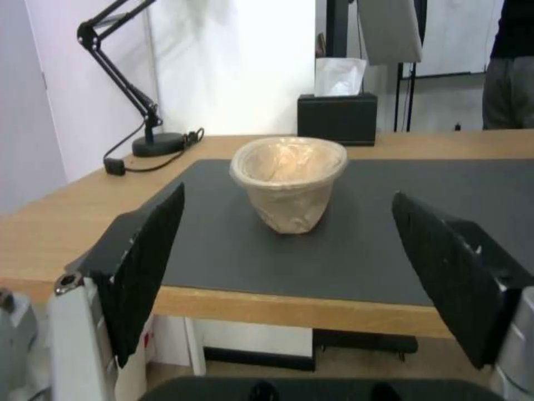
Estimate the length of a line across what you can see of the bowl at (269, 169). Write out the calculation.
Actual size ≈ 13.2 cm
Edge pixels: (235, 153), (329, 198)
Size in pixels = √((329 − 235)² + (198 − 153)²) = 104 px
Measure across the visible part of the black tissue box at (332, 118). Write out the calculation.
Actual size ≈ 19.4 cm
Edge pixels: (298, 118), (376, 119)
Size in pixels = √((376 − 298)² + (119 − 118)²) = 78 px
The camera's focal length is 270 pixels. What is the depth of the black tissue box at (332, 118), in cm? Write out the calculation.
Distance from the camera = focal length × actual size / size in pixels = 270 × 19.4 / 78 = 67.2 cm
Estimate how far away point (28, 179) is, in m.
0.876
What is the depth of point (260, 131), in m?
0.890
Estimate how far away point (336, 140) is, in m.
0.698
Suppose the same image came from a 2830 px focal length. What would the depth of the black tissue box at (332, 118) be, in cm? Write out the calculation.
Distance from the camera = focal length × actual size / size in pixels = 2830 × 19.4 / 78 = 703.9 cm
